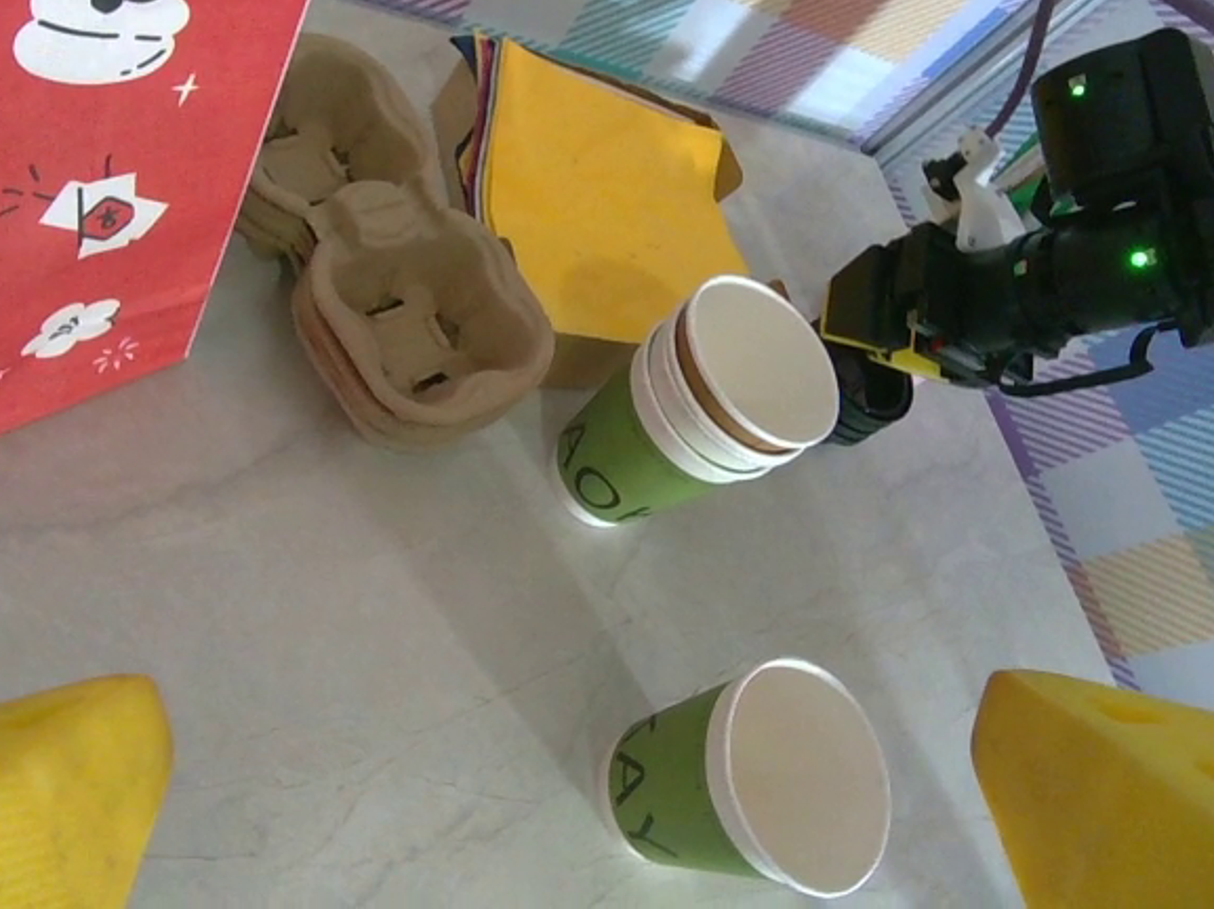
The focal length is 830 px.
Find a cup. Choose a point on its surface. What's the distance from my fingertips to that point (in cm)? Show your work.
Where the fingertips would meet: pixel (569, 719), depth ≈ 9.3 cm
Cup: pixel (754, 777), depth ≈ 37.6 cm
Ahead = object depth − fingertip depth = 37.6 − 9.3 = 28.3 cm
Right of the fingertips ≈ 8.7 cm
Down from the fingertips ≈ 13.4 cm
Straight-line distance = √(ahead² + right² + down²) = √(28.3² + 8.7² + 13.4²) = 32.5 cm
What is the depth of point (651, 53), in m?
0.699
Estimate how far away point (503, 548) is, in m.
0.424
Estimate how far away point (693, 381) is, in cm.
35.1
